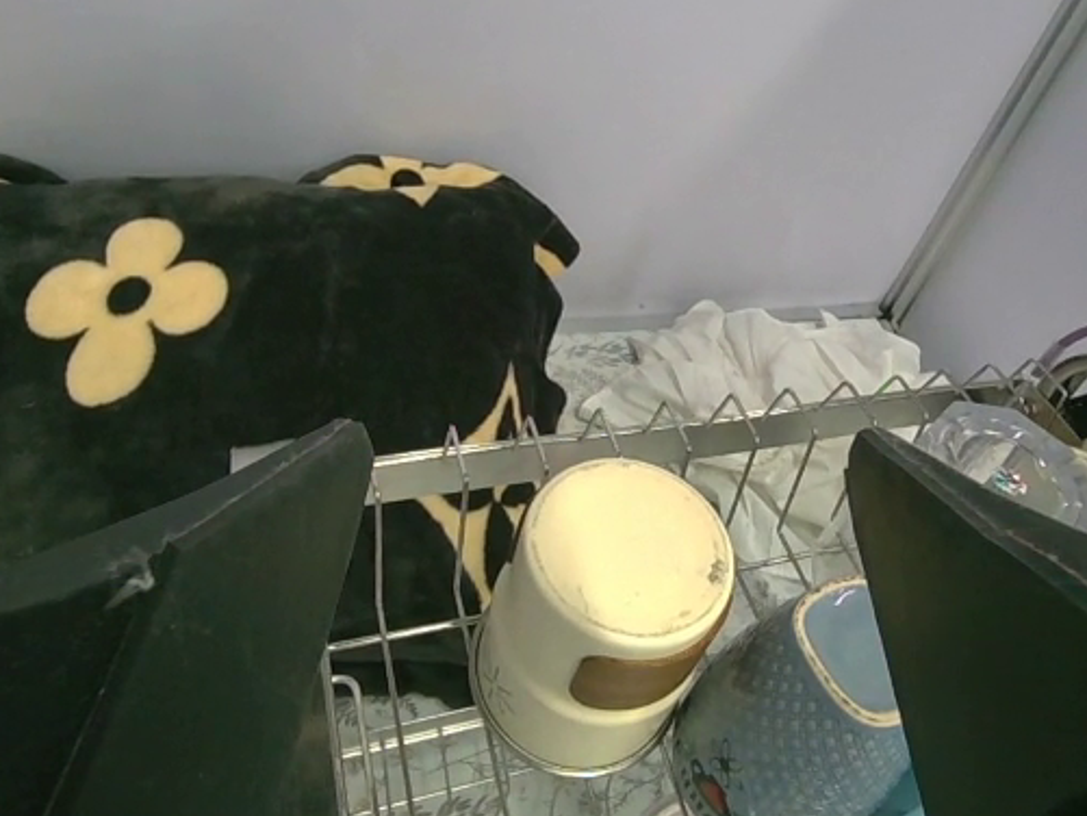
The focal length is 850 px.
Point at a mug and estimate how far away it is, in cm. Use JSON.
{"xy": [606, 610], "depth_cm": 22.9}
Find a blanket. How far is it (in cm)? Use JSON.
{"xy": [124, 328], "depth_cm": 46.7}
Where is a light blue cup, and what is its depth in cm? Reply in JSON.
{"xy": [790, 751], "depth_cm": 23.4}
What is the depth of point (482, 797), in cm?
57.6
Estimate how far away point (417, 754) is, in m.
0.585
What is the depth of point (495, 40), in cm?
68.6
